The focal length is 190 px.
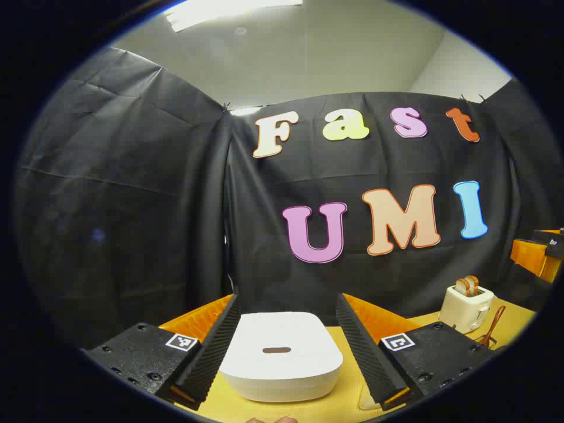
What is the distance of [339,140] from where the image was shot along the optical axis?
83.4cm

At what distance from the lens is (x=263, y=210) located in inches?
36.76

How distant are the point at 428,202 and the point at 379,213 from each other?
0.239 m

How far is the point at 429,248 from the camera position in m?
0.603

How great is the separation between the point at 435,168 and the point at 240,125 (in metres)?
1.161

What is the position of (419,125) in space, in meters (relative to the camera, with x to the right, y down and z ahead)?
(0.681, -0.495, 0.660)

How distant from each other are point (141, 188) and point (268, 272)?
689 mm

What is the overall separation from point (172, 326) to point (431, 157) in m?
0.999

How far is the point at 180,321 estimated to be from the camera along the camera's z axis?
9.0 centimetres

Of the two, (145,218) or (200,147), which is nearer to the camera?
(145,218)

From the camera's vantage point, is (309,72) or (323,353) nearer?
(323,353)

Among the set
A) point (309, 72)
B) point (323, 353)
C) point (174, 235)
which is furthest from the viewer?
point (309, 72)

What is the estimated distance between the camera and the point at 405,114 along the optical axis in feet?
2.279

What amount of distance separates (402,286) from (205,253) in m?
0.894

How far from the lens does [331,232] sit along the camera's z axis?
2.580 ft

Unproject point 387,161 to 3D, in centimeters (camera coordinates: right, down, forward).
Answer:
(46.8, -25.7, 71.7)

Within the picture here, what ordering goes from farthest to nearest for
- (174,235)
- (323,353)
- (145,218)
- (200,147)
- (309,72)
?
1. (309,72)
2. (200,147)
3. (174,235)
4. (145,218)
5. (323,353)

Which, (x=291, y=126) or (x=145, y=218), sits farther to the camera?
(x=291, y=126)

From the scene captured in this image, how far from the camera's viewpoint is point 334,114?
864 millimetres

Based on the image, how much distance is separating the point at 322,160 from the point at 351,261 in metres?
0.545

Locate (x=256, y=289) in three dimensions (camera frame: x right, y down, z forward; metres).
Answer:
(-0.131, 0.445, 0.861)

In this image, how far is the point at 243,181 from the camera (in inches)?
38.30

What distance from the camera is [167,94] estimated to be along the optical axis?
0.580m
